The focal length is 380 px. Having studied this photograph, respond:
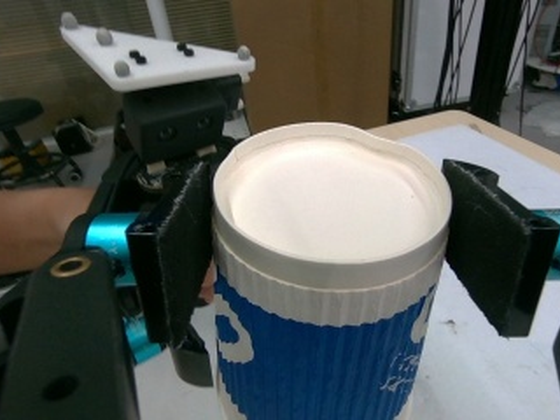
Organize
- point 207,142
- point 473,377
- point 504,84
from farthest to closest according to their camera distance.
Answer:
point 504,84 → point 473,377 → point 207,142

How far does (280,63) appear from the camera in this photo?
5.797 feet

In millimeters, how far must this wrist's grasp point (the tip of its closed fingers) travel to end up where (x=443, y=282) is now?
247

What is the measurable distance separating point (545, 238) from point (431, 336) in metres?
0.234

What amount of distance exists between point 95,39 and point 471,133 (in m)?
0.521

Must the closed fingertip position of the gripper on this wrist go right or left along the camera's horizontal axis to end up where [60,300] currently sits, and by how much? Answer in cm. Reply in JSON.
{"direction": "left", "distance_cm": 4.8}

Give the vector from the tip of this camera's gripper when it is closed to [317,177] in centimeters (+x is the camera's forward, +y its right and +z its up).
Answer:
(-1.6, -0.4, 1.4)

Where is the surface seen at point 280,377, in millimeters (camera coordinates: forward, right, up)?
(90, 0, -40)

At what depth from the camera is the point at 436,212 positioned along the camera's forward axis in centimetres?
8.6

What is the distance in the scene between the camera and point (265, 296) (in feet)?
0.264

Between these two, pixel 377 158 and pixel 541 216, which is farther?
pixel 377 158

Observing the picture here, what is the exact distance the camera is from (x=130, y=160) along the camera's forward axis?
18.6 centimetres

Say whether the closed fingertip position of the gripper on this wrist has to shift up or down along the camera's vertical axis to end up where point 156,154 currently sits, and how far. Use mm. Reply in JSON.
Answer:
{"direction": "up", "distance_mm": 32}

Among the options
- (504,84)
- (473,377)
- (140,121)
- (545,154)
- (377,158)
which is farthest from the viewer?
(504,84)

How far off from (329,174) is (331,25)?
1835 millimetres

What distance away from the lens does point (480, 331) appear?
10.79 inches

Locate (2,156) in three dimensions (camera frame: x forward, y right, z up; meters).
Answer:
(1.823, -1.296, 0.250)

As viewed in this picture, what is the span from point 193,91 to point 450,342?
24.2cm

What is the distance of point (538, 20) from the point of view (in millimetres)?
2364

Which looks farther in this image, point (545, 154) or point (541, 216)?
point (545, 154)

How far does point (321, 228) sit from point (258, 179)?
0.022 meters

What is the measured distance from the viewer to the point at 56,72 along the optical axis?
202.0cm

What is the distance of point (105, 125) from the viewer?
2220 mm

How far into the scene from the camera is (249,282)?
8.2cm

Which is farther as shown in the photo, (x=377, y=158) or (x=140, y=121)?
(x=140, y=121)

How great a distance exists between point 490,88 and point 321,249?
142.3 cm

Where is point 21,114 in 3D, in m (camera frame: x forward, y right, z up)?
(1.525, -1.011, 0.375)
